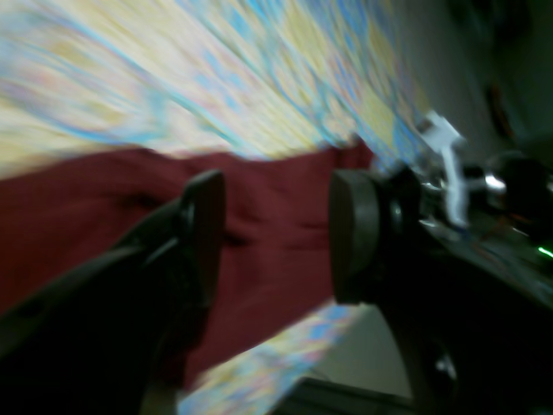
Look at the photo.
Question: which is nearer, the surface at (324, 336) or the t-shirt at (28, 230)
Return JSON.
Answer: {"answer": "t-shirt at (28, 230)"}

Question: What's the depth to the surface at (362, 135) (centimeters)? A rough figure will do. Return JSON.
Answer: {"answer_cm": 48}

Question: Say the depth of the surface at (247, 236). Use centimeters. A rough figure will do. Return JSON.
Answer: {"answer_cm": 29}

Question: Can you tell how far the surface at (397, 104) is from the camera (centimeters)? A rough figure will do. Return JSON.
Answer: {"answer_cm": 60}

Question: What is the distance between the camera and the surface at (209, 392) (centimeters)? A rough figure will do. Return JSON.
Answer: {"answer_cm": 23}

